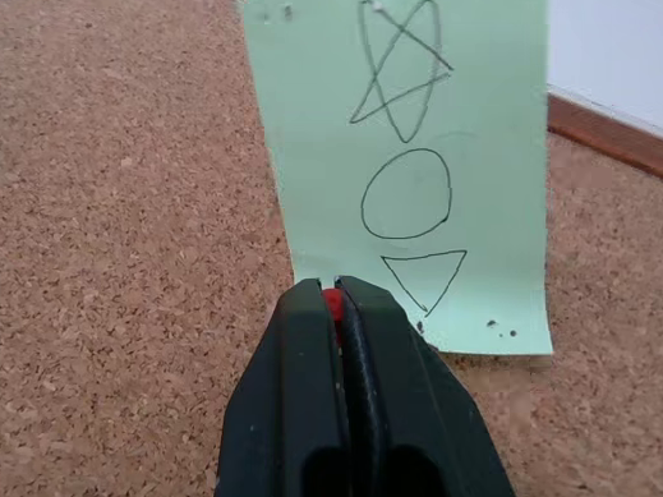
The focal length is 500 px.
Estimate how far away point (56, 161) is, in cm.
13.5
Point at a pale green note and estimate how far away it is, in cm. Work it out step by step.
Pixel: (400, 69)
Endpoints: (270, 150), (544, 147)
Size in the image = sqrt((544 - 270)^2 + (150 - 147)^2) = 274 px
Actual size ≈ 5.1 cm
Distance = focal length * actual size / size in the image = 500 * 5.1 / 274 = 9.3 cm
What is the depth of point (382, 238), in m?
0.103
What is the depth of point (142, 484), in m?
0.084
